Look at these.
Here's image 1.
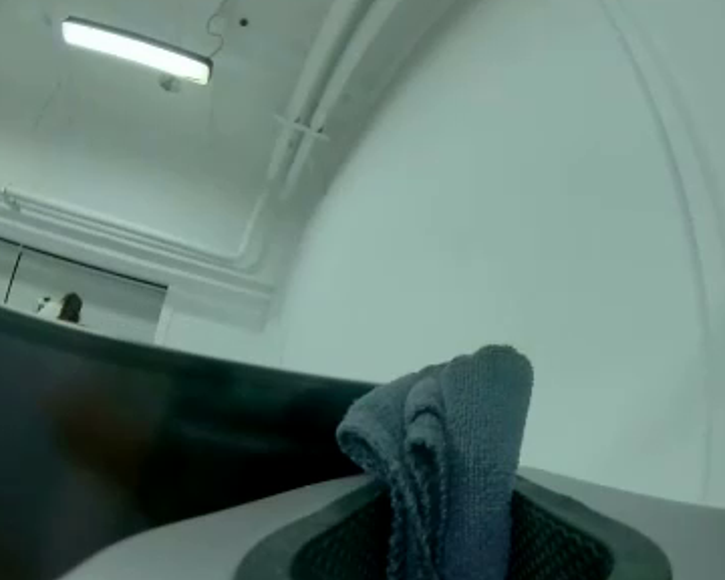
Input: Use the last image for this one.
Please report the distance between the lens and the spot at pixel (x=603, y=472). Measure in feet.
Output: Roughly 0.7 ft.
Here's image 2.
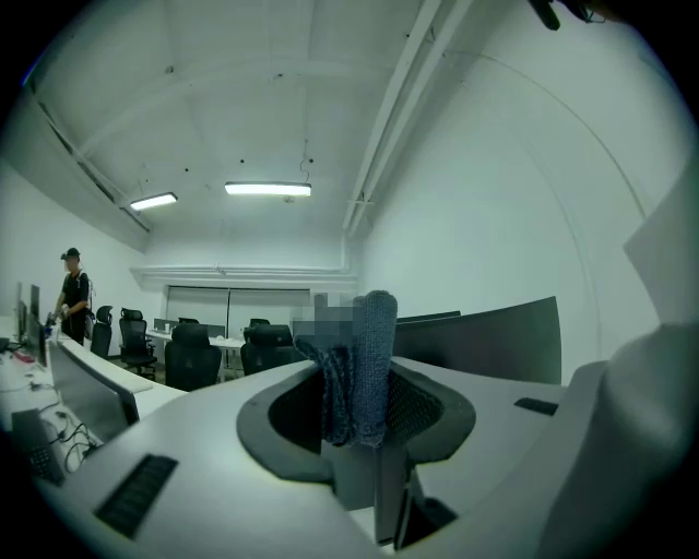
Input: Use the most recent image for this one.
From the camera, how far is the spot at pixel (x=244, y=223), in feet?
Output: It's roughly 10.1 ft from the lens.
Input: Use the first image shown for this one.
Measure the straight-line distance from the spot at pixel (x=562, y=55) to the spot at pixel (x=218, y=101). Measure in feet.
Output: It comes to 9.3 ft.
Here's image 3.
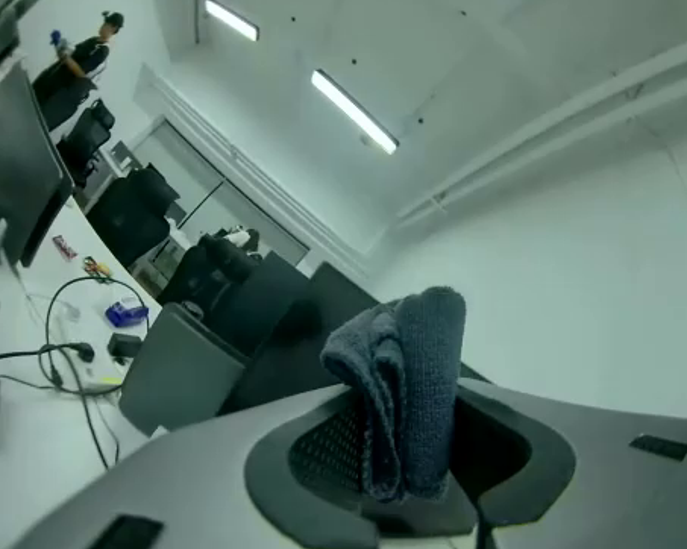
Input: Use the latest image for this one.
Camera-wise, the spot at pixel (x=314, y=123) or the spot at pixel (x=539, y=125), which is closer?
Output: The spot at pixel (x=539, y=125) is in front.
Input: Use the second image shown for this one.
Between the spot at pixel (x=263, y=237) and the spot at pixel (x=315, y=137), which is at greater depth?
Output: The spot at pixel (x=263, y=237) is more distant.
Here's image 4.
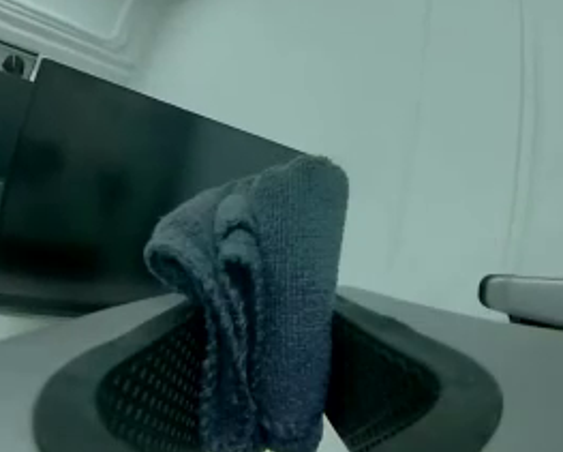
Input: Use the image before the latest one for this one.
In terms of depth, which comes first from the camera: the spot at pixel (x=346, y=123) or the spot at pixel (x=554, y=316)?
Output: Looks like the spot at pixel (x=554, y=316).
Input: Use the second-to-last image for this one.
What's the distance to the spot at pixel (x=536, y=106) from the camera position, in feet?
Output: Roughly 4.0 ft.
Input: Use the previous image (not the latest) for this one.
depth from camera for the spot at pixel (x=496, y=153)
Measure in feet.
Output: I'd say 4.5 ft.
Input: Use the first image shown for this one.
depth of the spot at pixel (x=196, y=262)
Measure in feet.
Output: I'd say 9.0 ft.
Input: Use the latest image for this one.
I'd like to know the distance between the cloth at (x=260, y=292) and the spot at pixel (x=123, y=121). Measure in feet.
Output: They're about 1.5 ft apart.
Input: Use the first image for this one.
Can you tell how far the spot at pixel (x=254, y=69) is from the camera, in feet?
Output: 7.2 ft or so.
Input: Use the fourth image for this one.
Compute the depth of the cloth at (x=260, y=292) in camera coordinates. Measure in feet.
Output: Roughly 0.3 ft from the viewpoint.
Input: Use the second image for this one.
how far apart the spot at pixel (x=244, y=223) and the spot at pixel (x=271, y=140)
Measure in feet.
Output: I get 6.5 ft.
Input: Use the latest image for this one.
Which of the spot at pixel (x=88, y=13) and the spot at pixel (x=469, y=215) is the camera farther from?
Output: I'd go with the spot at pixel (x=88, y=13).
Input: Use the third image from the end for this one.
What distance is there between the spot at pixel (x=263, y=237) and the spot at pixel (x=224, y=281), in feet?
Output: Roughly 4.1 ft.
